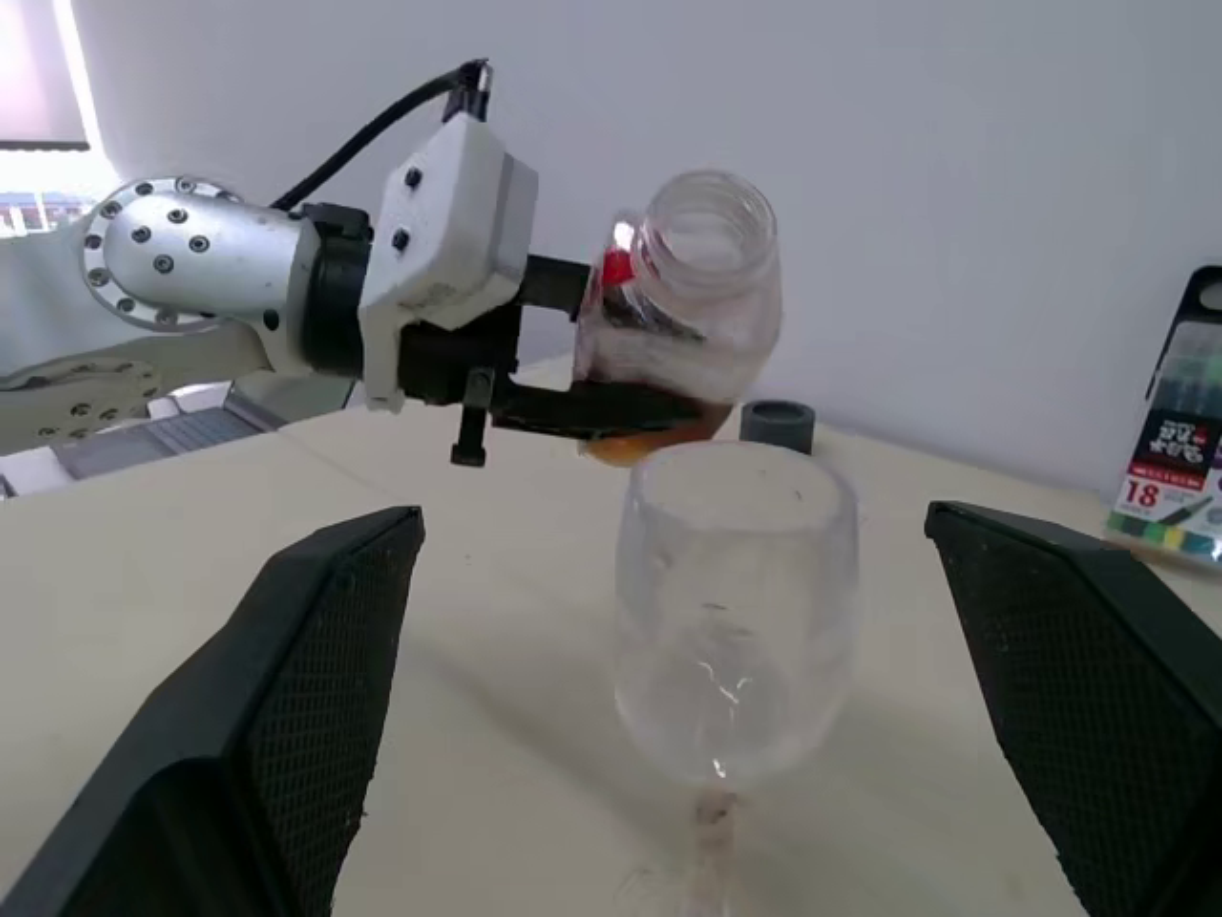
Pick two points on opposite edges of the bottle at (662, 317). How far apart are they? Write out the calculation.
Physical size ≈ 6.0 cm
Edge pixels: (581, 310), (780, 328)
Apparent size = √((780 - 581)² + (328 - 310)²) = 200 px
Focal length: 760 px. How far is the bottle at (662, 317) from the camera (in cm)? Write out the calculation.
Distance = focal length × physical size / apparent size = 760 × 6.0 / 200 = 22.8 cm
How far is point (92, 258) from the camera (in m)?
0.228
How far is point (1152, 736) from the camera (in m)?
0.063
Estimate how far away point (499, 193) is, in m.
0.196
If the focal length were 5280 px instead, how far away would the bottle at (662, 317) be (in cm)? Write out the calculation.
Distance = focal length × physical size / apparent size = 5280 × 6.0 / 200 = 158.4 cm
